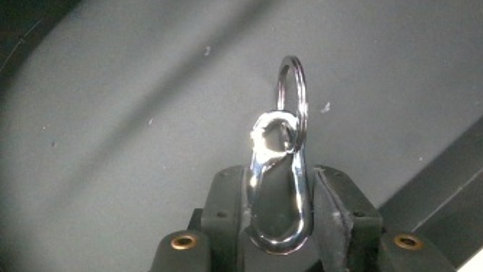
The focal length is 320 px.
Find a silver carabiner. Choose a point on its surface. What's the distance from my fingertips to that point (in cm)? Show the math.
Where the fingertips would meet: at (275, 193), depth: about 11.4 cm
Silver carabiner: at (285, 243), depth: about 9.5 cm
Forward = object depth - fingertip depth = 9.5 - 11.4 = -1.9 cm
Right of the fingertips: about 0.2 cm
Down from the fingertips: about 1.4 cm
Distance = sqrt(forward^2 + right^2 + down^2) = sqrt((-1.9)^2 + 0.2^2 + 1.4^2) = 2.4 cm
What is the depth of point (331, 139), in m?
0.116
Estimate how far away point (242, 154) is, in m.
0.104
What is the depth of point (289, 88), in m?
0.112
